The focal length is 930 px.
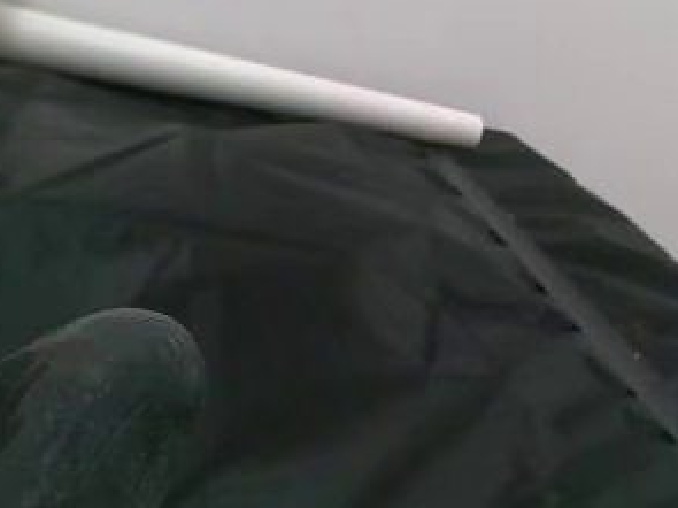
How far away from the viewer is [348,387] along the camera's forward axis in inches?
12.50

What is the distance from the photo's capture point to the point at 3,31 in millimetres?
597

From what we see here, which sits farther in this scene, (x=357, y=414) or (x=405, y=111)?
(x=405, y=111)

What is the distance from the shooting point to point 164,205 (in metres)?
0.399

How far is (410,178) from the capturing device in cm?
55.0

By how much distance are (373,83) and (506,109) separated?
0.363ft

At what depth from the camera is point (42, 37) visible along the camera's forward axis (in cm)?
60.2

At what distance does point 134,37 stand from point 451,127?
22.3cm

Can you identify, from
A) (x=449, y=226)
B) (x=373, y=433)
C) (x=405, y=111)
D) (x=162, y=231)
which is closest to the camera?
(x=373, y=433)

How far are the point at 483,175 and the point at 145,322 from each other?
1.758ft

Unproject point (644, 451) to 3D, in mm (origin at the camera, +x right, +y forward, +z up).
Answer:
(110, 332, -71)

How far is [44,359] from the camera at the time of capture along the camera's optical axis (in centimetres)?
7.9

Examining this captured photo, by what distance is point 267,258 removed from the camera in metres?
0.387

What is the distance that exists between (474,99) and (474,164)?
10.6 cm

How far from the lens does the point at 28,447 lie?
6.8 cm

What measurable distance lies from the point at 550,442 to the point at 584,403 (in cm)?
4.1

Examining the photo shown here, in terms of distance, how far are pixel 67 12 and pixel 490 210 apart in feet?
1.043

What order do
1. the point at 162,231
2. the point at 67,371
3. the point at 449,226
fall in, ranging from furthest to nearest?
the point at 449,226
the point at 162,231
the point at 67,371

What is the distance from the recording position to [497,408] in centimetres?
33.3

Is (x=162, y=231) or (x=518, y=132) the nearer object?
(x=162, y=231)

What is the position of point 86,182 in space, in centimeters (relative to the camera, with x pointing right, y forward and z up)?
(-10.8, 40.6, 3.1)

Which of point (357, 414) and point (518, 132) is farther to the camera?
point (518, 132)

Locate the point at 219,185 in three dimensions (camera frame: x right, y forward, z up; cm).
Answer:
(-5.5, 43.5, 3.3)
